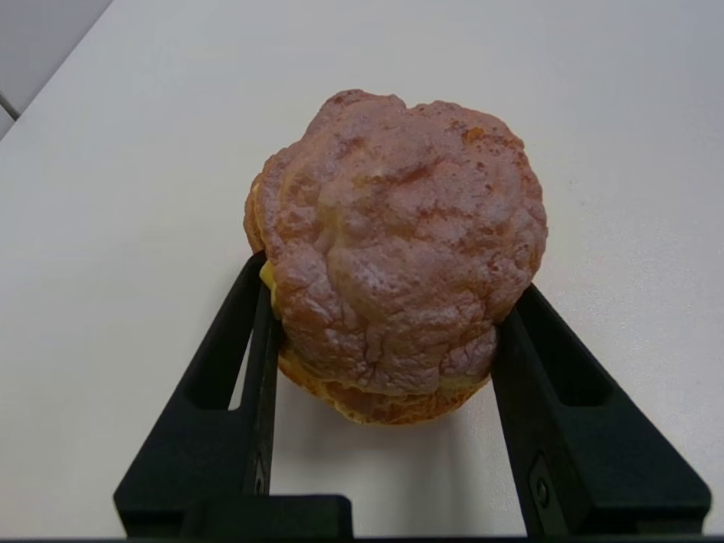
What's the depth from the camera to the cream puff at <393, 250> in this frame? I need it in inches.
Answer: 3.9 inches
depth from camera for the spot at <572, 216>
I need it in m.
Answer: 0.172 meters
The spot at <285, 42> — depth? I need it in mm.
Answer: 241 millimeters
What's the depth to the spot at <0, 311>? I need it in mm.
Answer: 174 millimeters
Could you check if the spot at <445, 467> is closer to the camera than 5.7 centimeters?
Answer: Nope
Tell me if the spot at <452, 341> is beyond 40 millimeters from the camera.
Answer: Yep
